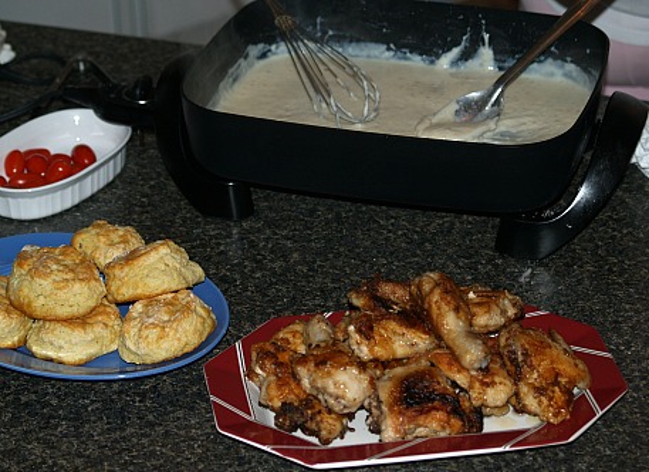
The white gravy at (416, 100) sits 151.1 cm from the camera.
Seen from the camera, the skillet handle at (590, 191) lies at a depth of 136.9 cm.
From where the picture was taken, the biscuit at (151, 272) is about 125.0 cm away.
